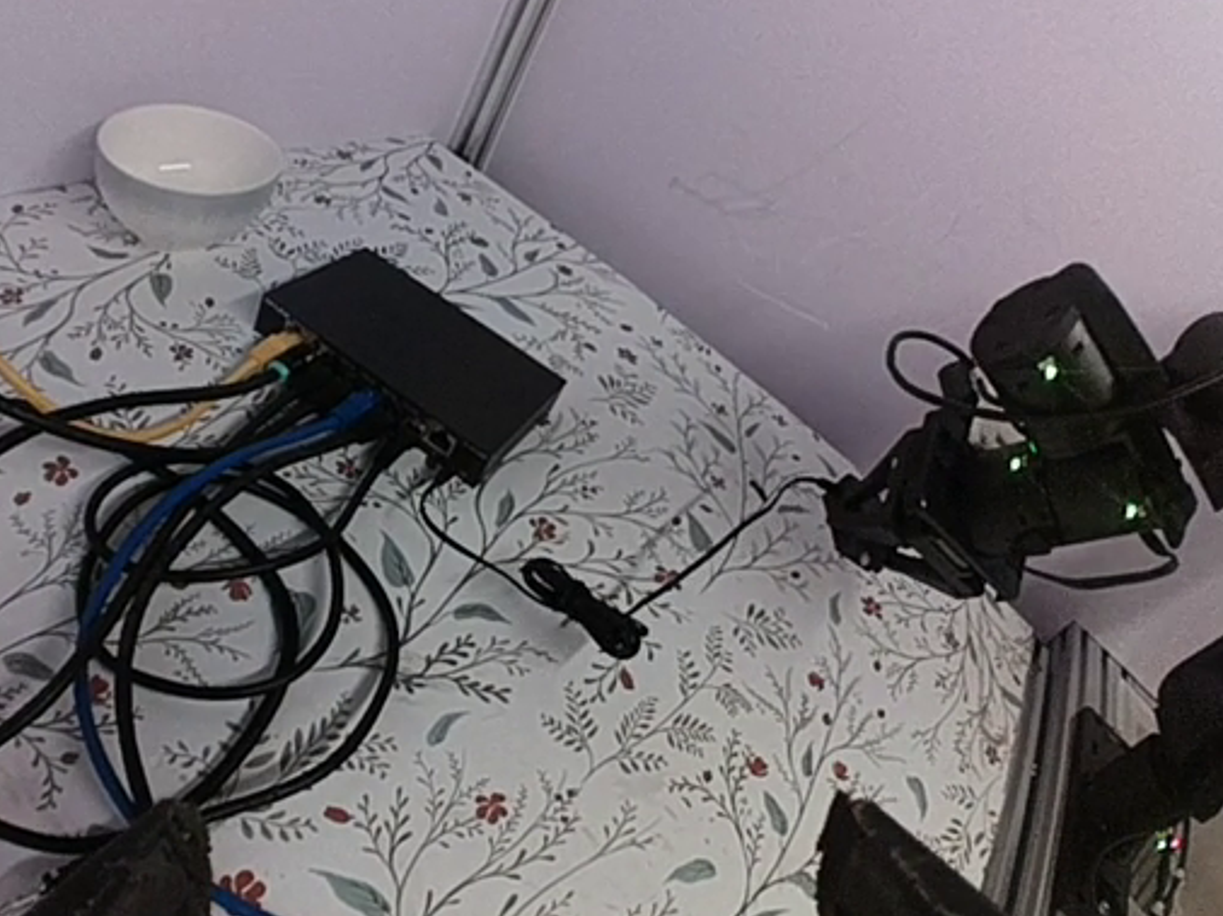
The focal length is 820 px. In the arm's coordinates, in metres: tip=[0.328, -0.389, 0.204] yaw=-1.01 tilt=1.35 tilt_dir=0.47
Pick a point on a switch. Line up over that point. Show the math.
Switch: at (412, 361)
Spot straight below the gripper: below the picture
Error right in the picture ≈ 0.006 m
Error up in the picture ≈ 0.334 m
Picture right, in the arm's axes = (cos(yaw), sin(yaw)) = (cos(-1.01), sin(-1.01)) = (0.532, -0.847)
Picture up, in the arm's axes = (-sin(yaw), cos(yaw)) = (0.847, 0.532)
Move = error right × picture right + error up × picture up = 0.006 × (0.532, -0.847) + 0.334 × (0.847, 0.532) = (0.286, 0.173) m
Target = tip + move = (0.328, -0.389) + (0.286, 0.173) = (0.614, -0.216) m
Length of the move = √(0.286² + 0.173²) = 0.334 m
Already lined up (within 0.02 m)? 0.334 ≥ 0.02, so no
